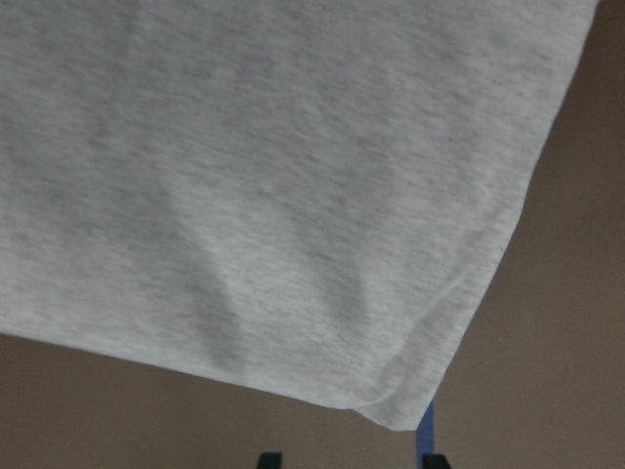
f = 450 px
Pixel (55, 454) is less than 0.16 m from camera, true? True or false?
false
Pixel (558, 256) is less than 0.09 m from camera, true? True or false?
false
Pixel (564, 159) is less than 0.1 m from camera, true? True or false?
false
